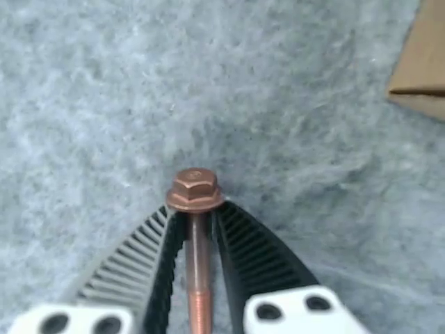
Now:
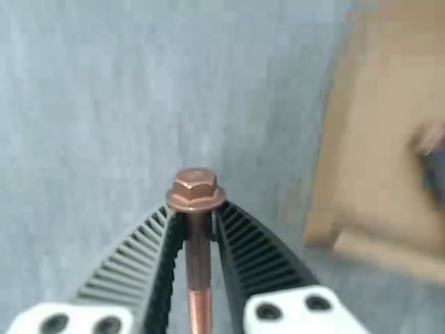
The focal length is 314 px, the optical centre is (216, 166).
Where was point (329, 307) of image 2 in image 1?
on the gripper
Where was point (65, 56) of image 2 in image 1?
out of view
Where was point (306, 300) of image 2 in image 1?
on the gripper
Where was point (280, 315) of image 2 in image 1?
on the gripper
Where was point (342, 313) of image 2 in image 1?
on the gripper
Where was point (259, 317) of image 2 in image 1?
on the gripper
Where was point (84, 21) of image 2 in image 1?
out of view
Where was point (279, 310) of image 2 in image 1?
on the gripper
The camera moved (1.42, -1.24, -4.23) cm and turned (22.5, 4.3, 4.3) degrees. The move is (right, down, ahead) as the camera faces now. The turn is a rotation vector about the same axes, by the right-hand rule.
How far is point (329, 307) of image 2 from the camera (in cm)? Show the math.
Same point in image 1: it moves with the camera, so can't triangulate
Depth by eye ≈ 7.2 cm
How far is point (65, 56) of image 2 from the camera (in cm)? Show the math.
Same point in image 1: out of view, so can't triangulate
Depth by eye ≈ 18.8 cm
